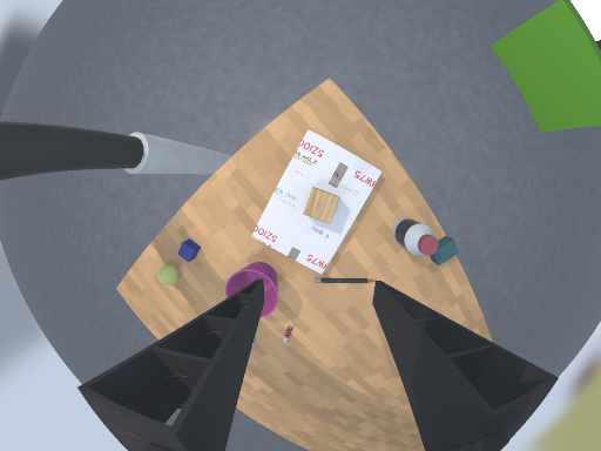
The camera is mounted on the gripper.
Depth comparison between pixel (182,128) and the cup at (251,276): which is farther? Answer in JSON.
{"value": "pixel (182,128)"}

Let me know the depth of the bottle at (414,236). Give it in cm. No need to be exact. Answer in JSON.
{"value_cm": 33}

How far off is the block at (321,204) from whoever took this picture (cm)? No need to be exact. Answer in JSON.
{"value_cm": 35}

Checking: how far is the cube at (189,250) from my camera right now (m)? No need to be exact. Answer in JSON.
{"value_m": 0.41}

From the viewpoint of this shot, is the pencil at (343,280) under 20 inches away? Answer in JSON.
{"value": true}

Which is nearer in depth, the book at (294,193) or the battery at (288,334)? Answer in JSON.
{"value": "book"}

